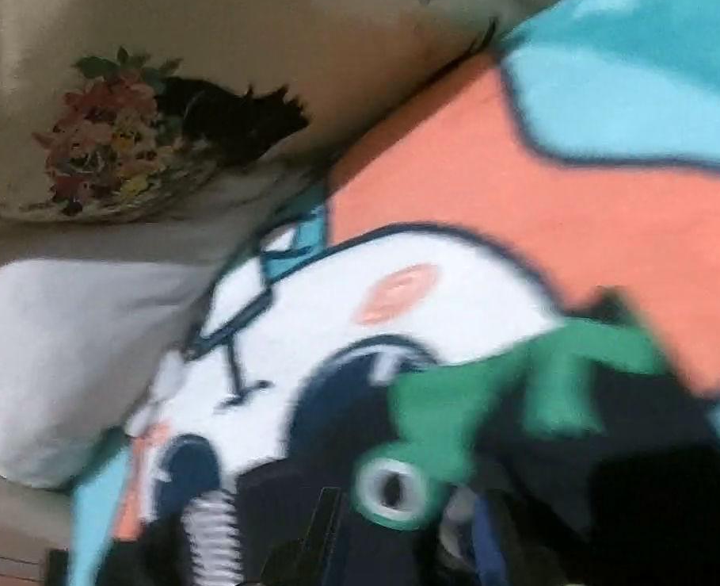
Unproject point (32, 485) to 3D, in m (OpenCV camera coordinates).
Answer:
(-0.378, 0.195, 0.427)

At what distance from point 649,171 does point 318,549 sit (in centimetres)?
18.2

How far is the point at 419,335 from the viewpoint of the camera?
213 millimetres

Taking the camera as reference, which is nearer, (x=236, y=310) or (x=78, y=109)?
(x=78, y=109)

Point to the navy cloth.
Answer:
[649,503]

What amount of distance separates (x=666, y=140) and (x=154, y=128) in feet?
0.801

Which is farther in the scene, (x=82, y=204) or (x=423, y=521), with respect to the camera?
(x=82, y=204)

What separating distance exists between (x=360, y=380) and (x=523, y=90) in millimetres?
171

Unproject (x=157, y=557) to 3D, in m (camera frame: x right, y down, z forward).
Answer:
(-0.122, 0.147, 0.235)

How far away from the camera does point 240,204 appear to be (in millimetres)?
334

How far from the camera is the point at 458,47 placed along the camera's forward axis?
0.271 meters

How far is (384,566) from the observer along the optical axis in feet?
0.520

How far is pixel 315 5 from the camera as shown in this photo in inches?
8.17

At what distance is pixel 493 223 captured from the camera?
211mm

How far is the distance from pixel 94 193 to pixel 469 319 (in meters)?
0.232

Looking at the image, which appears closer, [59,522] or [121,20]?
[121,20]

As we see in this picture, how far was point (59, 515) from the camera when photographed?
17.93 inches

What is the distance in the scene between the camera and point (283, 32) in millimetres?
214
